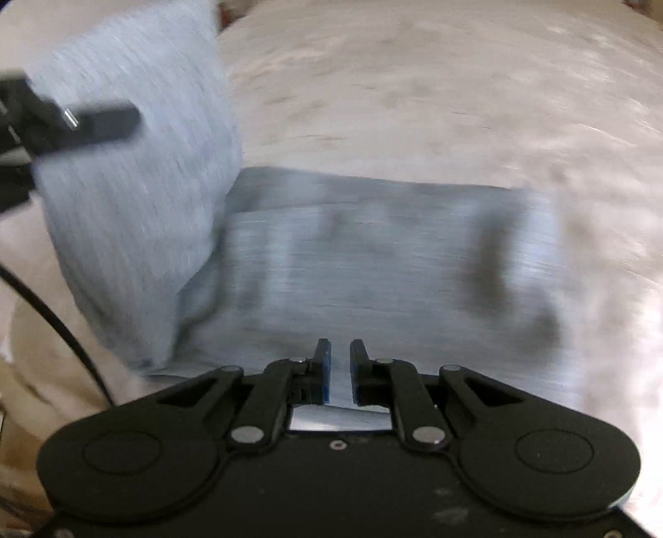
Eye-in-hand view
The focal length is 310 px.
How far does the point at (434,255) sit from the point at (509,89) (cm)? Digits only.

26

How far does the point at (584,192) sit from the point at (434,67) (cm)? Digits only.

28

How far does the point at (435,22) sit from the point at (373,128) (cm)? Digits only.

41

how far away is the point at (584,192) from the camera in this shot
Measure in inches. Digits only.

8

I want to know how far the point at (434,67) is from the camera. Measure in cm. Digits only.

34

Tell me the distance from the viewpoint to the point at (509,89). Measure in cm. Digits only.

28

